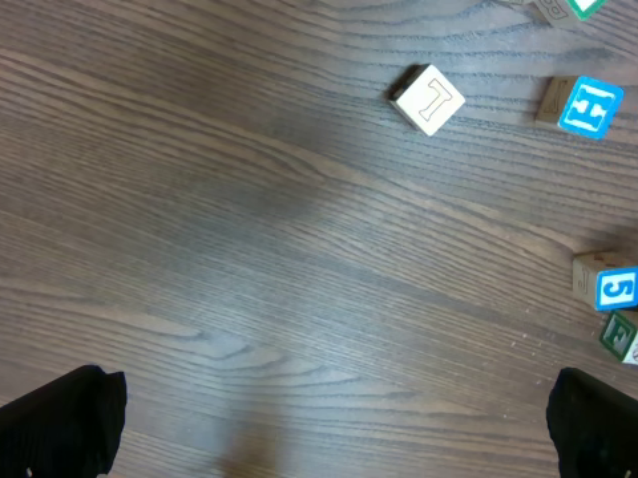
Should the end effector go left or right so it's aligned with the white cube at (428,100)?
right

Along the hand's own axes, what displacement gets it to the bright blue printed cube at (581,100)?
right: 154 mm, up: 35 mm, forward: 192 mm

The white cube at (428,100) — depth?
around 253 mm

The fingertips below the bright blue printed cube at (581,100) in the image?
yes

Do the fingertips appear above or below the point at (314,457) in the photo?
above

